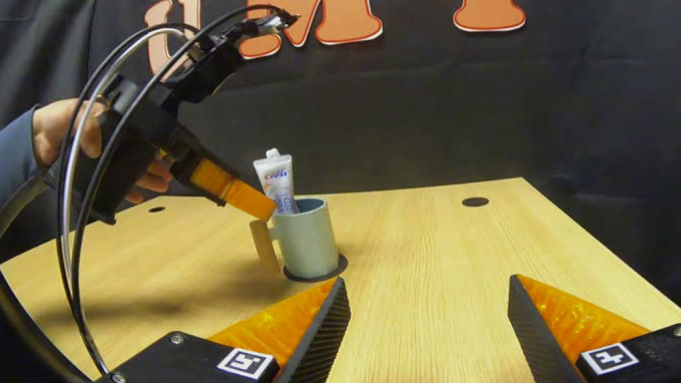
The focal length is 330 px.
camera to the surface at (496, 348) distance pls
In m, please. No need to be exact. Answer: 0.24 m, roughly.
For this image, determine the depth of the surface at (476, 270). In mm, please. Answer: Depth: 378 mm.
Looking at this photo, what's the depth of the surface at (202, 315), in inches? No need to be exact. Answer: The camera is 14 in from the surface at (202, 315).
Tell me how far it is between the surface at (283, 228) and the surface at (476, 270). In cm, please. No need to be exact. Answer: Roughly 25 cm.
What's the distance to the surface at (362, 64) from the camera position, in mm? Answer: Roughly 684 mm.
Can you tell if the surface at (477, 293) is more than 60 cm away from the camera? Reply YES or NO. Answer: NO
